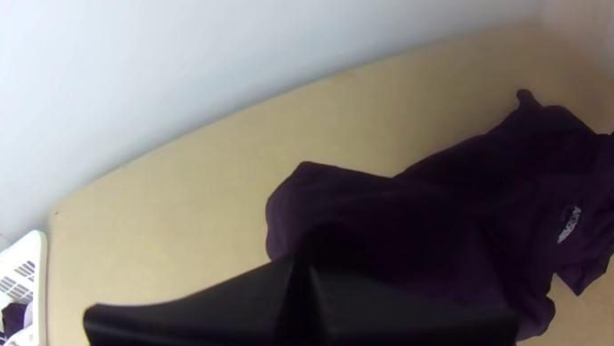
How much more distant from the viewpoint is the point at (x=162, y=93) than the point at (x=451, y=134)? around 11.6 cm
I'd like the distance from the camera to the point at (x=96, y=158). around 53.7 cm
From this vantage point, how far off is the point at (x=457, y=95)? around 44.7 cm
Estimate how far the point at (x=193, y=93) lies from the point at (x=149, y=50) in the physical scene. around 12.2 cm
In this picture, how far from the camera is the point at (x=193, y=93)? around 54.1 cm
